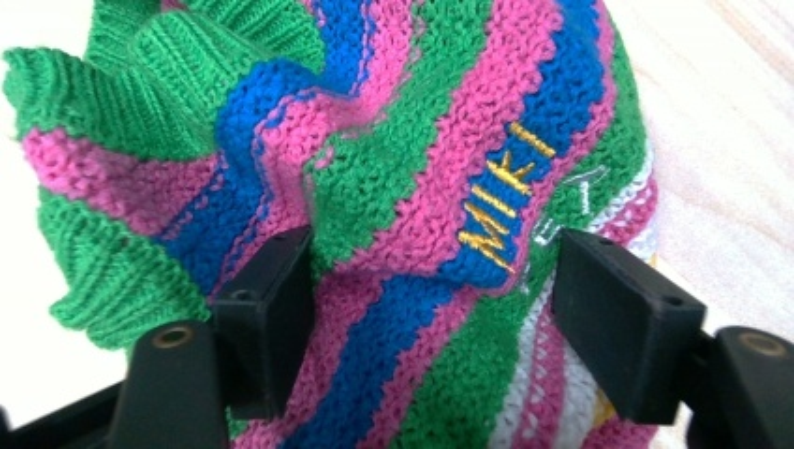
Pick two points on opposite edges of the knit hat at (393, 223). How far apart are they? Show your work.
Actual size ≈ 12.2 cm
Edges: (40, 223), (652, 223)
Apparent size = 652 - 40 = 612 px
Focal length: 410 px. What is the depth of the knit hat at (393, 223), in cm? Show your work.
Distance = focal length * actual size / apparent size = 410 * 12.2 / 612 = 8.2 cm
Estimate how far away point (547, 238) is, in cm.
8.8
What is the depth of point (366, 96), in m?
0.090
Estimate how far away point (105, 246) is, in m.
0.074
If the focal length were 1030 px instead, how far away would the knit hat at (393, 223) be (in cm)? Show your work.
Distance = focal length * actual size / apparent size = 1030 * 12.2 / 612 = 20.5 cm
